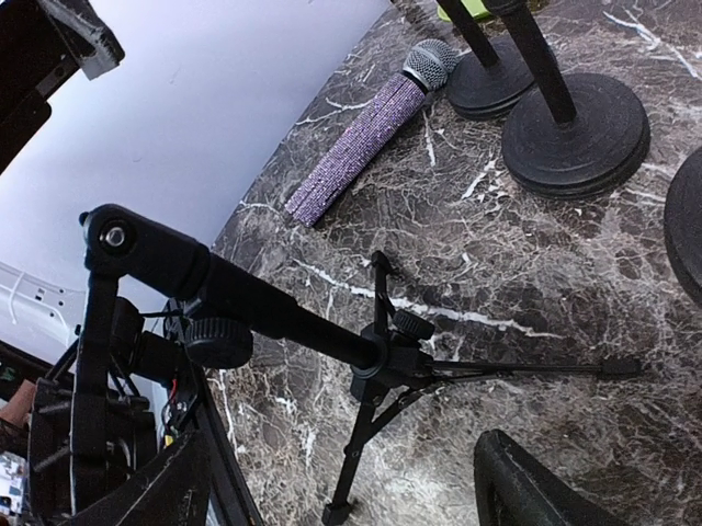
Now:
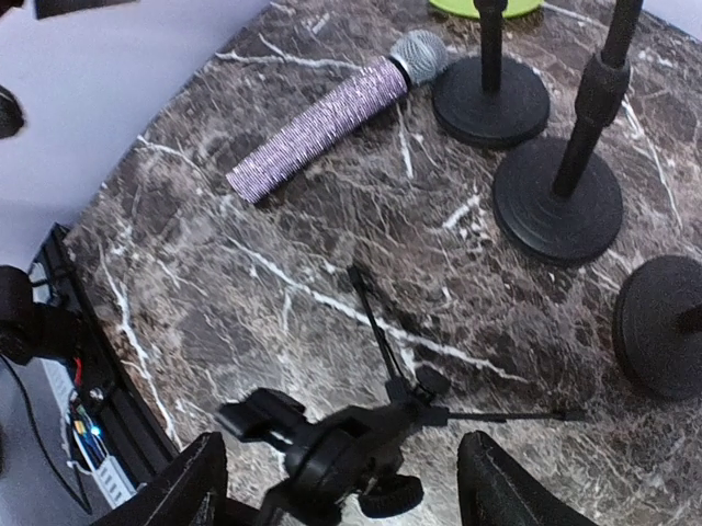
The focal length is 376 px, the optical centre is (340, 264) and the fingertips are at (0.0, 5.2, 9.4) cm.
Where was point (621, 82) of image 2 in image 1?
out of view
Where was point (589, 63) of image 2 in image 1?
out of view
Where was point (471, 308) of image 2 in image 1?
[491, 267]
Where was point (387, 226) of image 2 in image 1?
[413, 212]
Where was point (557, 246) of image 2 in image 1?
[569, 171]
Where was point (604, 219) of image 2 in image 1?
[618, 127]
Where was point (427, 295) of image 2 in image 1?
[447, 265]
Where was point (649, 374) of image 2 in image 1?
out of view
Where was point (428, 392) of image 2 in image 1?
[406, 337]
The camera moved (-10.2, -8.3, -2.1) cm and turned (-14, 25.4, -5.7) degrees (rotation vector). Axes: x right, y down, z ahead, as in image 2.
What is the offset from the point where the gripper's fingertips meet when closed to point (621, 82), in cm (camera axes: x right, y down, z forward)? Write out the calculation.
In image 1: out of view, so can't triangulate
Depth ≈ 12.6 cm
Right of the camera ≈ 13.0 cm
Down from the camera ≈ -8.4 cm
From the fingertips = (right, down, depth) − fingertips = (13.0, -8.4, 12.6) − (0.0, 5.2, 9.4) = (13.0, -13.6, 3.2) cm
If I closed now, would that point be between the fingertips? no
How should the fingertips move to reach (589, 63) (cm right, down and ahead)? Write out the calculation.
In image 1: out of view, so can't triangulate
Depth ≈ 13.6 cm
Right of the camera ≈ 12.0 cm
Down from the camera ≈ -9.7 cm
From the fingertips = (right, down, depth) − fingertips = (12.0, -9.7, 13.6) − (0.0, 5.2, 9.4) = (12.0, -14.9, 4.2) cm
If I closed now, would that point be between the fingertips? no
